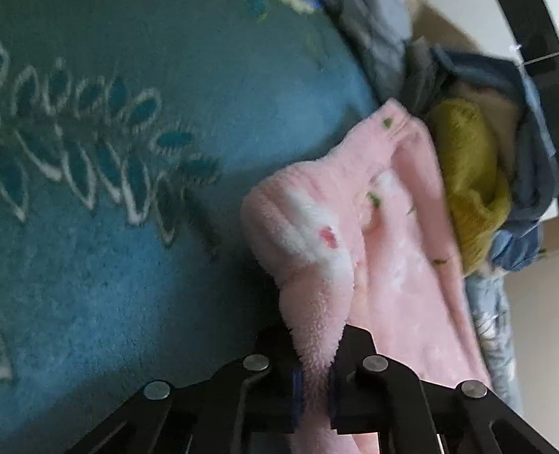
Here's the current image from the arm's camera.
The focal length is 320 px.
Q1. closer to camera: the spot at pixel [140, 383] or the spot at pixel [144, 117]?
A1. The spot at pixel [140, 383].

Q2. How far is the spot at pixel [377, 14] from me, looking through this camera in centimeters?
A2. 33.8 cm.

Q3. How far into the scene is the spot at pixel [151, 67], counting from the camera in centimeters?
A3. 12.3 cm.

